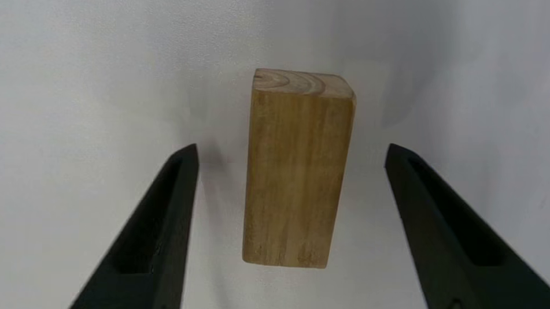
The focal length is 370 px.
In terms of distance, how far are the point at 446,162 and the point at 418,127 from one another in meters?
0.02

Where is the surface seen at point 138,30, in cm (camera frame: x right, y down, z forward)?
(-4.5, -4.1, 12.4)

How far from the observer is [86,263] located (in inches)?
6.47

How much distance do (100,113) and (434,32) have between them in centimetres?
11.8

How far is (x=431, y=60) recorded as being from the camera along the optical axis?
4.92 inches

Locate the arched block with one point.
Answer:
(299, 168)

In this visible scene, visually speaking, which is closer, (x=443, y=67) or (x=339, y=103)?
(x=339, y=103)

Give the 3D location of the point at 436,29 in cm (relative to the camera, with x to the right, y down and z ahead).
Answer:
(5.1, -4.0, 12.1)

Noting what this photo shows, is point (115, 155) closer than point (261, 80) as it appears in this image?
No

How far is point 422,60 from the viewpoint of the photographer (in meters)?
0.12

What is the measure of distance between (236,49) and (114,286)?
8.2cm

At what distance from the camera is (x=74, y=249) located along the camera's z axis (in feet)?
0.53

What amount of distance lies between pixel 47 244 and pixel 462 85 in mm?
179

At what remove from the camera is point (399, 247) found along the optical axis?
0.16 metres

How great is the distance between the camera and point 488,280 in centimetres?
7.7

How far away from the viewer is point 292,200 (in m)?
0.11

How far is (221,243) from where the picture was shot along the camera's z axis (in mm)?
158
